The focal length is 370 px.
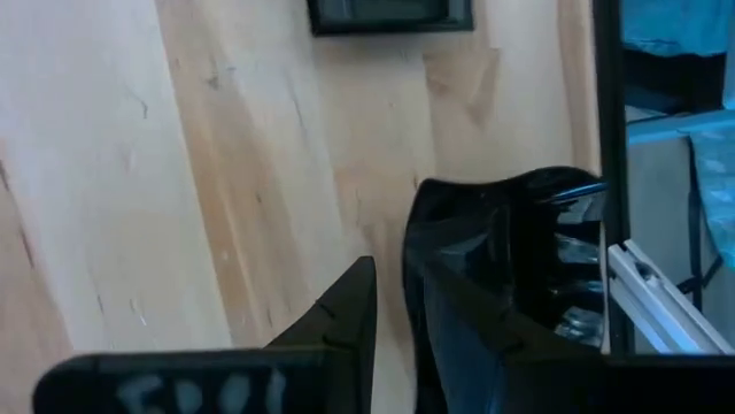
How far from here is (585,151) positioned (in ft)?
0.606

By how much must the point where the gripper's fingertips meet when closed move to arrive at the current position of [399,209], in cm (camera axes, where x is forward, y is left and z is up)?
(3.8, -0.1, 1.9)

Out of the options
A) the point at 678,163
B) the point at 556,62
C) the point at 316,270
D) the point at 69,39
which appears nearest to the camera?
the point at 69,39

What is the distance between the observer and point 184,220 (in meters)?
0.118

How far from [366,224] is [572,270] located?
79 millimetres

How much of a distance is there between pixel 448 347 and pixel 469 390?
1.2 cm

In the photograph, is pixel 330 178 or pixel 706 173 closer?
pixel 330 178

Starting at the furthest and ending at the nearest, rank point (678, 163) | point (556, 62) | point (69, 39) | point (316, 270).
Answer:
point (678, 163) > point (556, 62) > point (316, 270) > point (69, 39)

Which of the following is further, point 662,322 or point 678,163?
point 678,163

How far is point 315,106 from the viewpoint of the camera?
0.130 m

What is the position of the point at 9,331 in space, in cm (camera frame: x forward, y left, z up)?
(10.4, 10.2, -3.4)

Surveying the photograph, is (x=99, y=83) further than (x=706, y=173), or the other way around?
(x=706, y=173)

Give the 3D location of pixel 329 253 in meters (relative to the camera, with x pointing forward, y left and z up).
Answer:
(0.138, 0.015, -0.016)

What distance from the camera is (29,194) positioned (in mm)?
102

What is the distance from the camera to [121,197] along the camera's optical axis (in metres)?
0.111

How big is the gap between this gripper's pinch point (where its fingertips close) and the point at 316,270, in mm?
41

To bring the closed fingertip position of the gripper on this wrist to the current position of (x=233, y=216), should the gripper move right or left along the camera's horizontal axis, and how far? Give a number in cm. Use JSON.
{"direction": "left", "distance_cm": 5.6}

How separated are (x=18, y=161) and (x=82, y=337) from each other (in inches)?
2.11

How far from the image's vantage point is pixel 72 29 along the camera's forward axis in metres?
0.102

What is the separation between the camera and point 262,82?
123 mm

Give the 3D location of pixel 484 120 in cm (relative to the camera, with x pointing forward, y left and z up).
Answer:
(15.9, -4.9, 3.9)

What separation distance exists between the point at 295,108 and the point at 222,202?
40mm

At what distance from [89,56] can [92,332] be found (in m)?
0.081

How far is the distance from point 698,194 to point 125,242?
2.193 meters

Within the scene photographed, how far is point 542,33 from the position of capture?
6.54 inches

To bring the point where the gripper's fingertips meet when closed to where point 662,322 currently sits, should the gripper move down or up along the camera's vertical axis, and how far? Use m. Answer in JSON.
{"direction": "down", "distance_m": 0.036}

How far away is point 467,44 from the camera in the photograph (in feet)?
0.497
